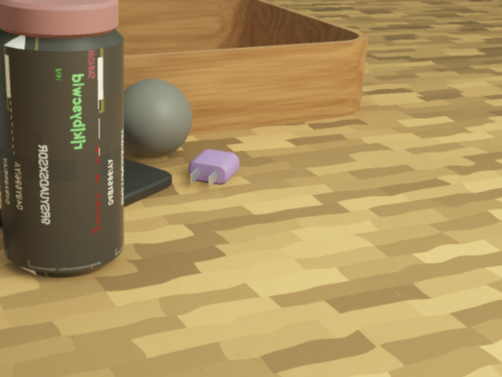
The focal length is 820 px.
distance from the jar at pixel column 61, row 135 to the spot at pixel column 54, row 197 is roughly 32 millimetres
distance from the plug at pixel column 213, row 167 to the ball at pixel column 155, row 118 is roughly 55 millimetres
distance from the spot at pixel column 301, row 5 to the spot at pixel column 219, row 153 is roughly 754 millimetres
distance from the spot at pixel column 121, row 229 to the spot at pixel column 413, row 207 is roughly 204 millimetres
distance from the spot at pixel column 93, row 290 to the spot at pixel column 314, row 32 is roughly 458 millimetres
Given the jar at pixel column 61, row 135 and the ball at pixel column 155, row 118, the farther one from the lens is the ball.
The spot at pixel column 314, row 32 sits 801 millimetres from the camera.
